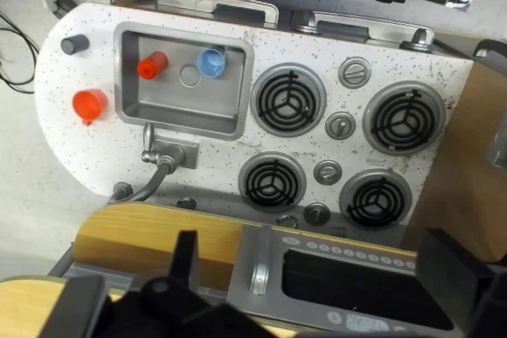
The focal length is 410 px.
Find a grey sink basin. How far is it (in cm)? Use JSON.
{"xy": [200, 108], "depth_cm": 80.5}
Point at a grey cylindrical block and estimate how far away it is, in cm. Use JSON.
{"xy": [75, 43], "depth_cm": 68.5}
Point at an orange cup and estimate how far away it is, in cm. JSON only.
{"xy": [89, 101], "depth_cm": 71.5}
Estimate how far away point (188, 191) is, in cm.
80.2
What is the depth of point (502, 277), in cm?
12.0
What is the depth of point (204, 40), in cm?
67.3
